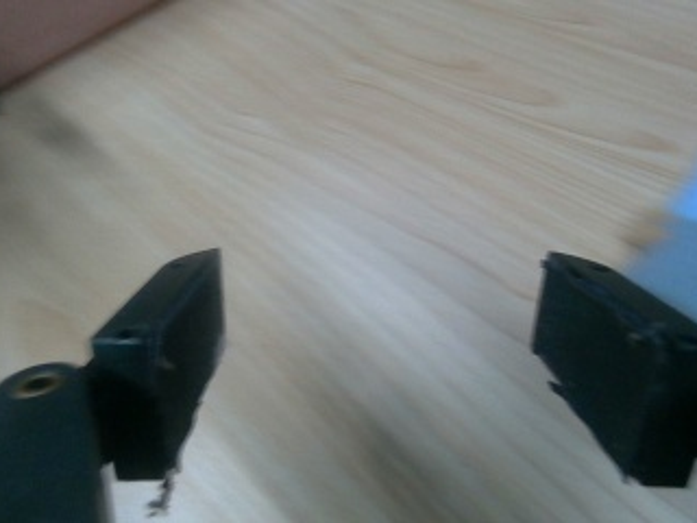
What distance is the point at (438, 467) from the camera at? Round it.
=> approximately 5 inches
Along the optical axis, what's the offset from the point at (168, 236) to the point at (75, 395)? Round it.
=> approximately -5 inches
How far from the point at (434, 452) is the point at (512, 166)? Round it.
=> approximately 5 inches
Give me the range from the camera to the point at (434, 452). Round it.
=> approximately 6 inches
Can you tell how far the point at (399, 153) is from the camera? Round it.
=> approximately 8 inches
